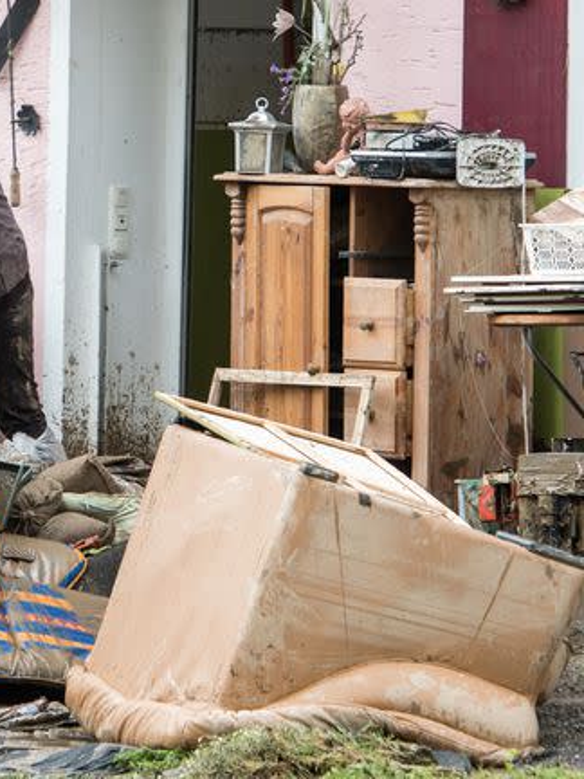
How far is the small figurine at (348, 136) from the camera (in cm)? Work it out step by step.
Opposite edges: (361, 97), (326, 174)
Real size ≈ 29.7 cm
Size in the image = √((361 − 326)² + (174 − 97)²) = 85 px
Focal length ≈ 4050 px
Distance = focal length × real size / size in the image = 4050 × 29.7 / 85 = 1415.1 cm
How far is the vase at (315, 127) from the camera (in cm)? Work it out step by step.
Opposite edges: (310, 84), (310, 170)
Real size ≈ 30.8 cm
Size in the image = 170 − 84 = 86 px
Distance = focal length × real size / size in the image = 4050 × 30.8 / 86 = 1450.5 cm
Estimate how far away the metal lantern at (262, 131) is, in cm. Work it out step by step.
Opposite edges: (262, 96), (261, 174)
Real size ≈ 28.1 cm
Size in the image = √((262 − 261)² + (174 − 96)²) = 78 px
Distance = focal length × real size / size in the image = 4050 × 28.1 / 78 = 1459.0 cm
